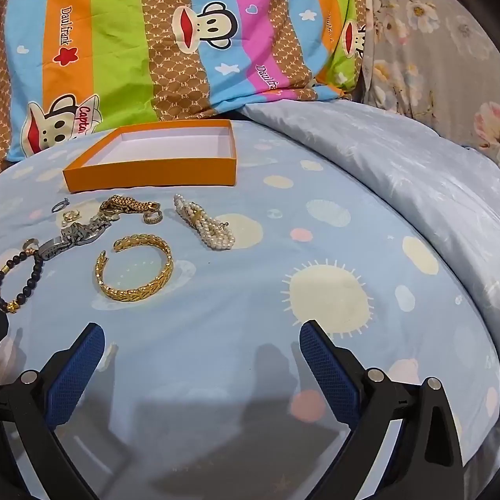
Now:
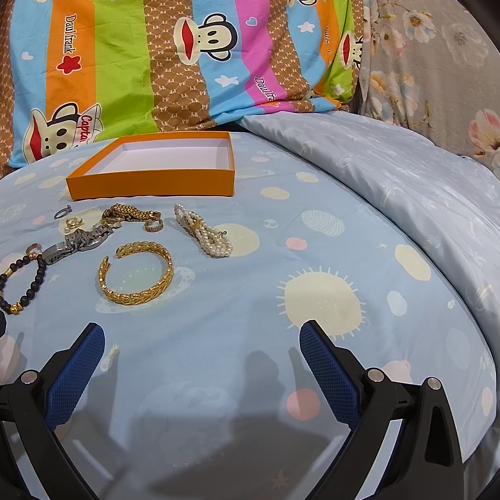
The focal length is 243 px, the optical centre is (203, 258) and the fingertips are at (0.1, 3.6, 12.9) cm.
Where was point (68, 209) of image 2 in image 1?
[65, 202]
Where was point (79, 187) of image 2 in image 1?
[77, 179]
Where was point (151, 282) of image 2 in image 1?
[149, 277]
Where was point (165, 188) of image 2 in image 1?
[164, 178]
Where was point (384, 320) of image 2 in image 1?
[392, 316]
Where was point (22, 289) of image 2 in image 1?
[19, 286]
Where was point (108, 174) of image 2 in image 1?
[106, 165]
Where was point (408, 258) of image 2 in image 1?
[416, 251]
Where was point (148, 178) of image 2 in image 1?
[148, 168]
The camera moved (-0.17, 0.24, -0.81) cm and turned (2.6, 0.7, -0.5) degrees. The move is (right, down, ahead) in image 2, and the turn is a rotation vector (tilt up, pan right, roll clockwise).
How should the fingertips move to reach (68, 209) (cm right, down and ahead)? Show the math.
Same point in image 1: (65, 202)
Lens distortion: too large to triangulate
Depth: about 25.5 cm
Right of the camera: about -16.2 cm
Down from the camera: about -5.8 cm
From the fingertips = (right, down, depth) - fingertips = (-16.2, -5.8, 25.5) - (0.1, 3.6, 12.9) = (-16.3, -9.4, 12.6) cm
Between the fingers? no
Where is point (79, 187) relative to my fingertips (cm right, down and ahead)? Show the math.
Same point in image 1: (77, 179)
Lens distortion: too large to triangulate
Depth: about 26.2 cm
Right of the camera: about -15.2 cm
Down from the camera: about -8.7 cm
From the fingertips = (right, down, depth) - fingertips = (-15.2, -8.7, 26.2) - (0.1, 3.6, 12.9) = (-15.3, -12.3, 13.3) cm
Between the fingers? no
